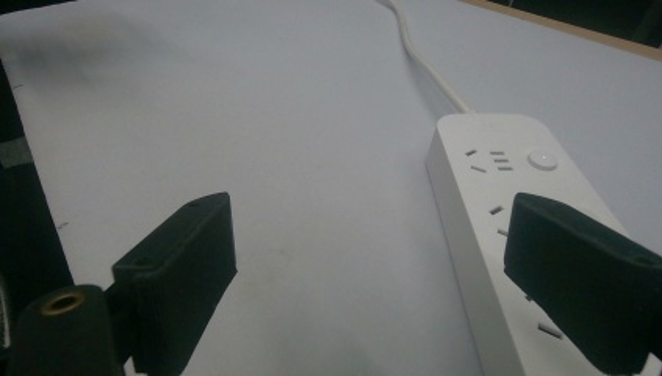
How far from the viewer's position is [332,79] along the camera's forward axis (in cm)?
30.2

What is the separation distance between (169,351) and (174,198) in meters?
0.154

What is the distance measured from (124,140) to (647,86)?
435mm

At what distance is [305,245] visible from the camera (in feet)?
0.584

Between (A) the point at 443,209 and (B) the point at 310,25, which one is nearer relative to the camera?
(A) the point at 443,209

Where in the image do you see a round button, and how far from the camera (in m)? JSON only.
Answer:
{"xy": [542, 162], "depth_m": 0.175}

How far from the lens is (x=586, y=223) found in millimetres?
75

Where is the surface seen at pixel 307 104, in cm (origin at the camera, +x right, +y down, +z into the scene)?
(-1.9, -6.7, 27.2)

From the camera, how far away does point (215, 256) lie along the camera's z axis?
0.263ft

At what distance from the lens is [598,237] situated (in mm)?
69

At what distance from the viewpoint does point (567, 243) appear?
74mm

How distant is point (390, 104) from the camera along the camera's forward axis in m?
0.274

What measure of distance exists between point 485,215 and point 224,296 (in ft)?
0.410

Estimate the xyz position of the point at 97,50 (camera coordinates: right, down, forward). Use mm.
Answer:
(-233, -137, 338)

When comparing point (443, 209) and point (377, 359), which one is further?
point (443, 209)

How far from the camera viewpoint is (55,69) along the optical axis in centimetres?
30.9

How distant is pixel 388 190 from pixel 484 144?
59 millimetres

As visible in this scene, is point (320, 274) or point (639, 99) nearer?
point (320, 274)
